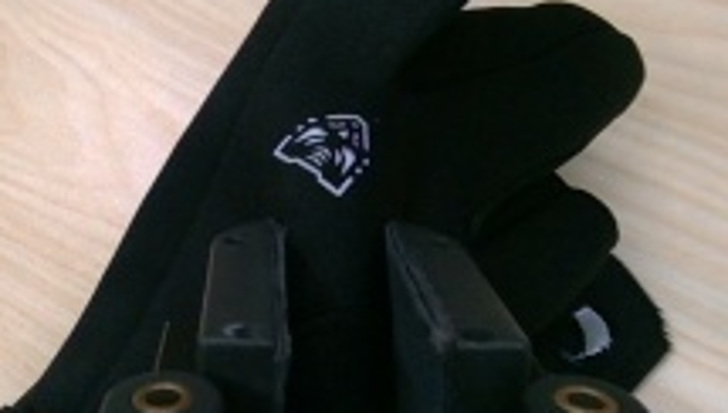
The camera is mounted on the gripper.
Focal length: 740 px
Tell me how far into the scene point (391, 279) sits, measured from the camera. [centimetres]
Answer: Approximately 9.1 centimetres.
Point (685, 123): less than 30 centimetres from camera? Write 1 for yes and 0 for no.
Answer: 1
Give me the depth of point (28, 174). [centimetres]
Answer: Approximately 19.1 centimetres.
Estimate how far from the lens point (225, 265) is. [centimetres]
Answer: Approximately 8.6 centimetres.
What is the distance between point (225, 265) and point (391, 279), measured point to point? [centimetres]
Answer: Approximately 2.0 centimetres.
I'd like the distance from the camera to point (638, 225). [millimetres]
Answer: Approximately 189 millimetres.
